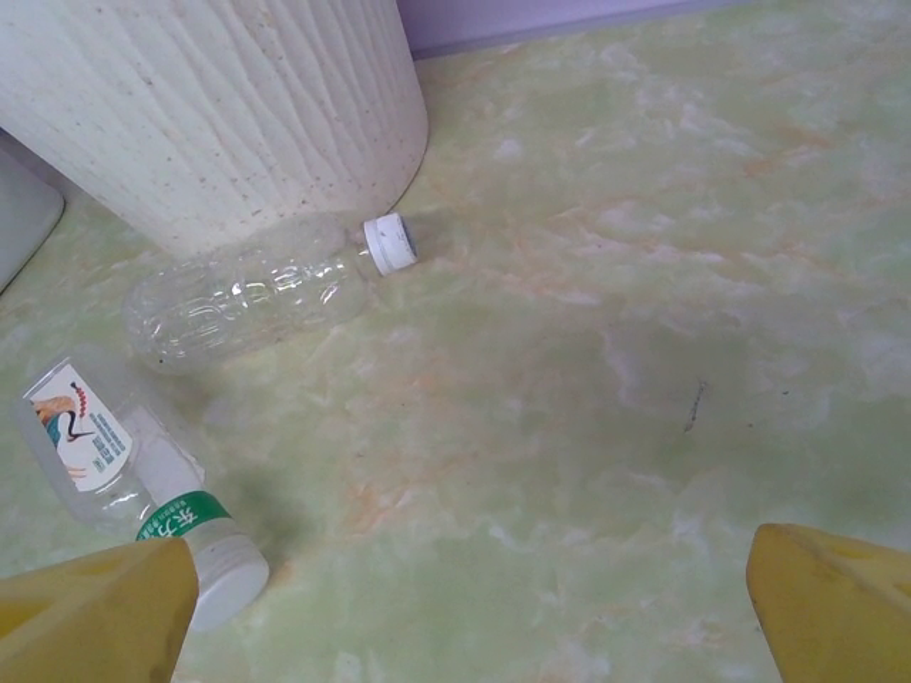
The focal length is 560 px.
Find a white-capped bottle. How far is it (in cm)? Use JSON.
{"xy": [217, 306], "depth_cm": 29.5}
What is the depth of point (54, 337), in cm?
39.5
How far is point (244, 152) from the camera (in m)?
0.279
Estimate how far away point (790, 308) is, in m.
0.267
